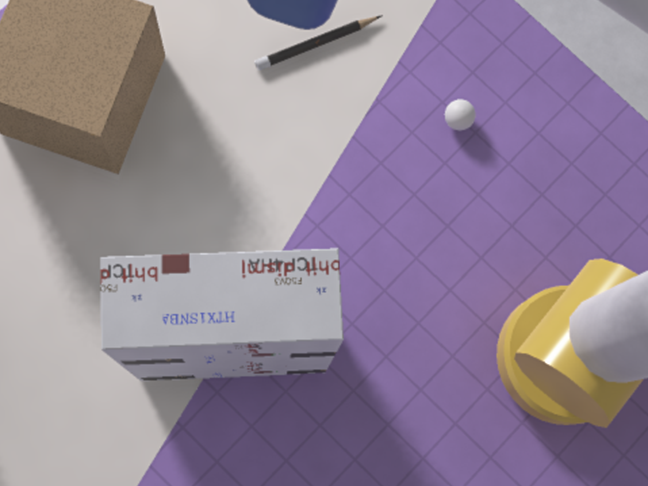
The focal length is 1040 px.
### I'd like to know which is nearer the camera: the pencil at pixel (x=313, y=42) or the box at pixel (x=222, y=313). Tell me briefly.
It looks like the box is nearer.

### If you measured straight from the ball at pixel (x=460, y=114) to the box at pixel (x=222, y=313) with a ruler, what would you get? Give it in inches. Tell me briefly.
Best guess: 13.3in.

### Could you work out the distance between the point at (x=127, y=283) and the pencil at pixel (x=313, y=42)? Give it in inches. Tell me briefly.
13.8in

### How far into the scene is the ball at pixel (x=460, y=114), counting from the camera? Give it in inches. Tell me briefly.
35.3in, roughly.

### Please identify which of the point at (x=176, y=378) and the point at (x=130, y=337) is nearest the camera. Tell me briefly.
The point at (x=130, y=337) is nearer the lens.

